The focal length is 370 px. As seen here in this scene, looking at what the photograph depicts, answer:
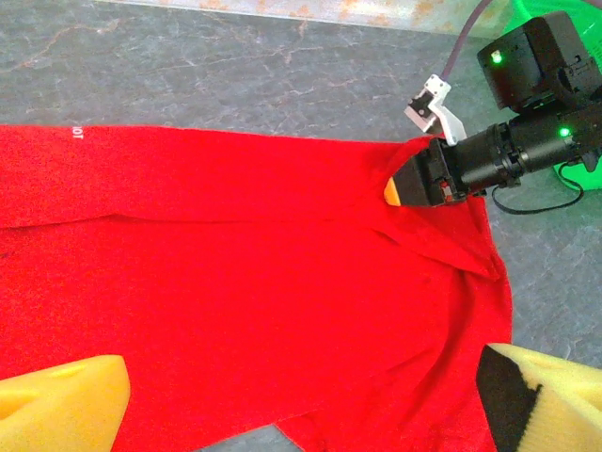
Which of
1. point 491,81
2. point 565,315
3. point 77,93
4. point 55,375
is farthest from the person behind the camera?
point 565,315

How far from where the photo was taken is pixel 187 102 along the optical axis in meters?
0.46

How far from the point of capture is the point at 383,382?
0.37m

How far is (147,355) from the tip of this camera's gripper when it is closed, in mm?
279

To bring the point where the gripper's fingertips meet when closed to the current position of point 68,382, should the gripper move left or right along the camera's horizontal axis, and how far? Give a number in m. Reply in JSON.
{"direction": "left", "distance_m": 0.048}

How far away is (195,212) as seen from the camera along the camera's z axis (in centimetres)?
38.5

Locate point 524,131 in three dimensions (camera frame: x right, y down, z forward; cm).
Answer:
(20.4, -8.6, 32.8)

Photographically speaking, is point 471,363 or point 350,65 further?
point 350,65

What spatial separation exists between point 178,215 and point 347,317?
0.20 m

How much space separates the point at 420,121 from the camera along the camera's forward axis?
40.4 cm

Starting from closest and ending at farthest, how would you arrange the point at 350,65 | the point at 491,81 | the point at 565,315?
the point at 491,81 → the point at 565,315 → the point at 350,65

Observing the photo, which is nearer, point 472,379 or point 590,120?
point 590,120

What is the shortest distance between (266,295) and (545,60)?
319 millimetres

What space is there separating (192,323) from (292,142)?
24.4cm

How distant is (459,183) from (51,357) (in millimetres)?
406

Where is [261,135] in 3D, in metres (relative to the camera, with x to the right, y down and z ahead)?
(-0.043, -0.111, 0.448)

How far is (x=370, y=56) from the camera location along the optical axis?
1.903 feet

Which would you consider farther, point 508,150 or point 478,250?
point 478,250

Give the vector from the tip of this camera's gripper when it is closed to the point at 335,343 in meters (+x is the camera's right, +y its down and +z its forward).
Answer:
(0.038, 0.082, 0.277)

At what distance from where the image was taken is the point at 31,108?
0.40 metres

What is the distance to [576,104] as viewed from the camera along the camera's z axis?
0.964 feet

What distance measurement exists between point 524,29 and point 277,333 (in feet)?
1.13

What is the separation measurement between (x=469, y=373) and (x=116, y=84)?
1.692ft

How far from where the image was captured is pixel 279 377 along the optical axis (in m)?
0.35

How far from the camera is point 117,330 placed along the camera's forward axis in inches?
12.85

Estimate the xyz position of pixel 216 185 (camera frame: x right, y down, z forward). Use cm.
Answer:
(-8.6, -4.5, 40.2)

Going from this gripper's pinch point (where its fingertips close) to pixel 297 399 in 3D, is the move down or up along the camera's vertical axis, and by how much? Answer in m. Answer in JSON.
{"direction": "down", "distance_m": 0.125}
